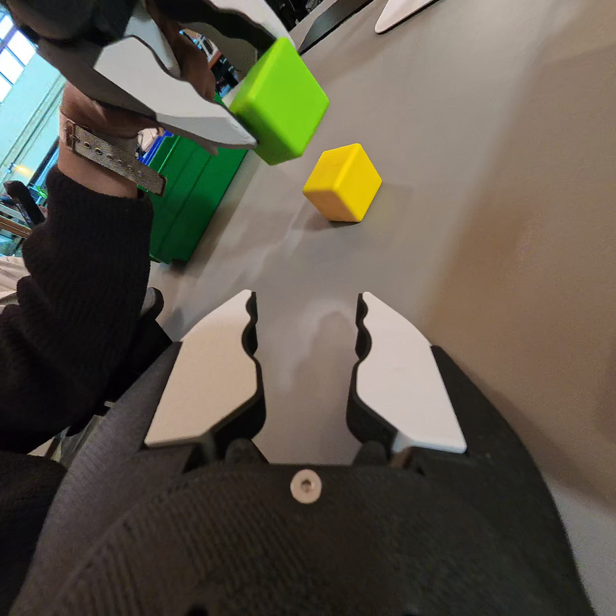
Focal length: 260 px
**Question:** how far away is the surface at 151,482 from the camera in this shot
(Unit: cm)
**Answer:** 5.4 cm

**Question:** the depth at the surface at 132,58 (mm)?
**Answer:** 141 mm

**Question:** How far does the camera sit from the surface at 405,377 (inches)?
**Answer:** 3.2 in

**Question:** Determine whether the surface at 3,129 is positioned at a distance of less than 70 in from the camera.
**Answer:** No

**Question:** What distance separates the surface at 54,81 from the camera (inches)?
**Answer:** 177.4 in

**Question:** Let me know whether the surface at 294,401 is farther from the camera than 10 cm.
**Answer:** Yes

